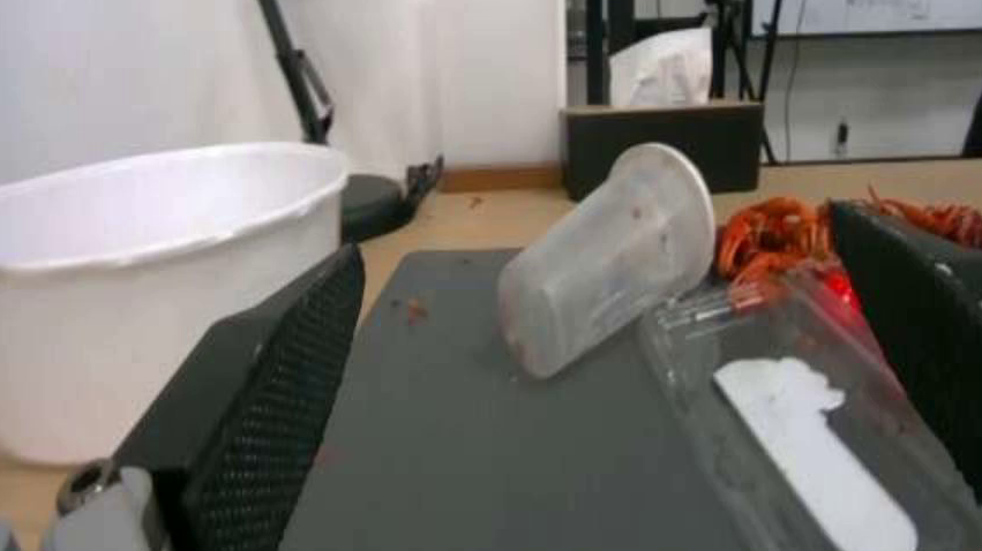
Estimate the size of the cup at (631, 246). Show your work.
Actual span: about 15.6 cm
Edges: (517, 355), (702, 179)
Span in pixels = sqrt((702 - 517)^2 + (355 - 179)^2) = 255 px
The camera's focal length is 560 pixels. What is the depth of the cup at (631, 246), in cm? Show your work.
Depth = focal length * actual span / span in pixels = 560 * 15.6 / 255 = 34.3 cm
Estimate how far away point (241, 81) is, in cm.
72.5
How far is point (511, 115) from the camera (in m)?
0.692
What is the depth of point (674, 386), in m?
0.318
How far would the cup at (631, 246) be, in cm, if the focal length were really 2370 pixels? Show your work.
Depth = focal length * actual span / span in pixels = 2370 * 15.6 / 255 = 145.0 cm
